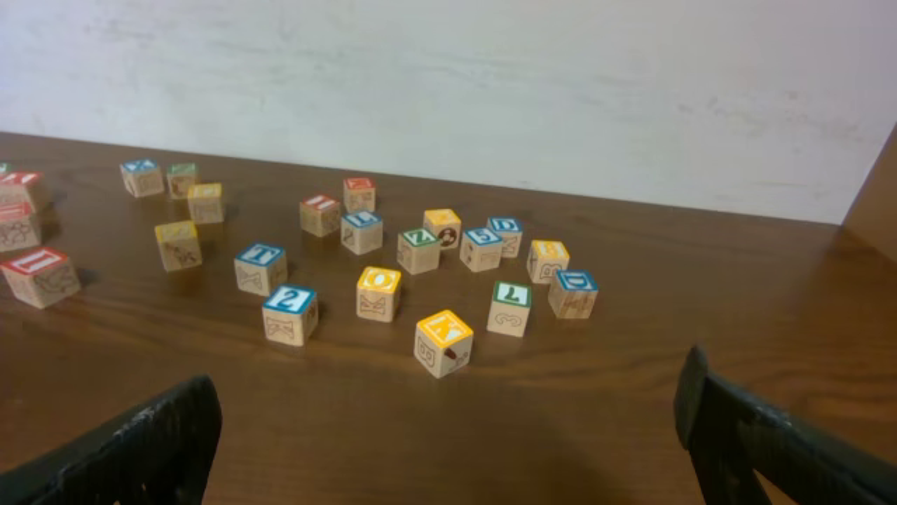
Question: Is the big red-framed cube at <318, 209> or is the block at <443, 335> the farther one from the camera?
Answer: Between the big red-framed cube at <318, 209> and the block at <443, 335>, the object deeper in the scene is the big red-framed cube.

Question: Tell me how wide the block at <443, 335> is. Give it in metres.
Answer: To grasp the block at <443, 335>, the gripper must open about 0.042 m.

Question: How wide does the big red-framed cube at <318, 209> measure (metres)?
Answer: The big red-framed cube at <318, 209> is approximately 0.039 m in width.

